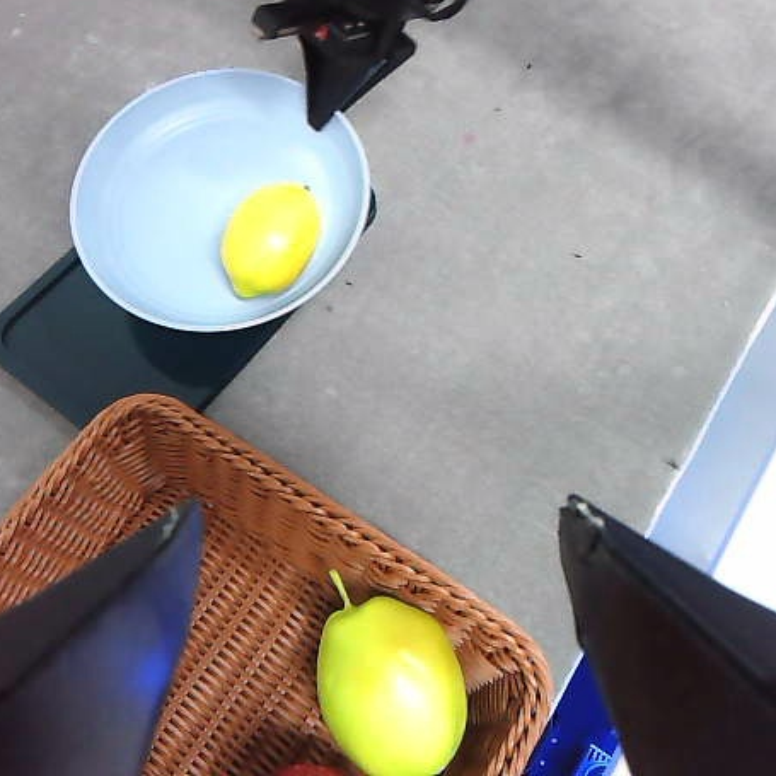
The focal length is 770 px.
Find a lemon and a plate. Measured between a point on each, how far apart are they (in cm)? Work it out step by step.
Lemon: at (272, 239), depth ≈ 52.0 cm
Plate: at (157, 162), depth ≈ 60.6 cm
Difference across the image ≈ 12.5 cm
Depth difference = 60.6 - 52.0 = 8.6 cm
Distance = √(difference across the image² + depth difference²) = √(12.5² + 8.6²) = 15.2 cm
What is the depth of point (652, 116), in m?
0.617
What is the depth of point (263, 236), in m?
0.519
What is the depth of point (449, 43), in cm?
66.5
